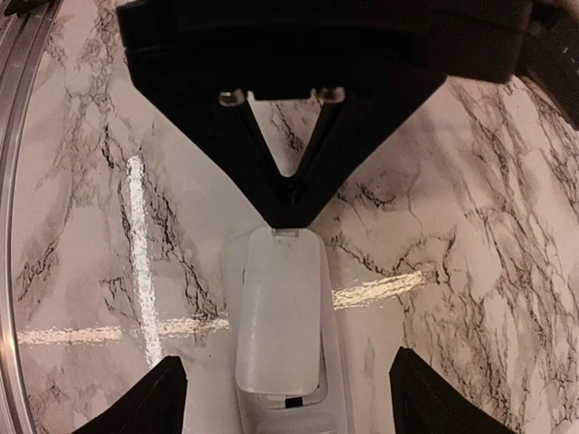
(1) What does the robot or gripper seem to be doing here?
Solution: It seems to be handling a smooth white cover-like piece on a pale device.
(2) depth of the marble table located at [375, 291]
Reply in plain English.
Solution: The camera is separated from the marble table located at [375, 291] by 14.2 cm.
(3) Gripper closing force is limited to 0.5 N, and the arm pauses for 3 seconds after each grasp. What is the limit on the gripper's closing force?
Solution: 0.5 N
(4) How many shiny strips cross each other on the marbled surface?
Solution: Two
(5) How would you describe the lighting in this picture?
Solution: The lighting is dim and warm, with a slightly pinkish tint.
